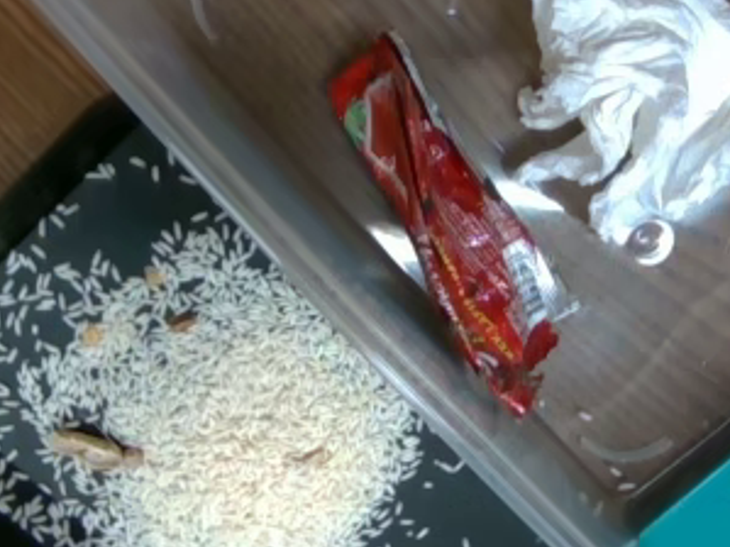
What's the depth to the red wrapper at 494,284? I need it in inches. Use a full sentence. The camera sees the red wrapper at 494,284 at a depth of 11.4 in.
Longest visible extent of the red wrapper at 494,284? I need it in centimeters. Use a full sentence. The real-world length of the red wrapper at 494,284 comes to approximately 13.2 cm.
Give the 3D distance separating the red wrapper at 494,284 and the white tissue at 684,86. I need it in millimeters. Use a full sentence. The Euclidean distance from the red wrapper at 494,284 to the white tissue at 684,86 measures 94 mm.
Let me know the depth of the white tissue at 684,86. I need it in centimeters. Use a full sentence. The distance between the lens and the white tissue at 684,86 is 24.6 cm.
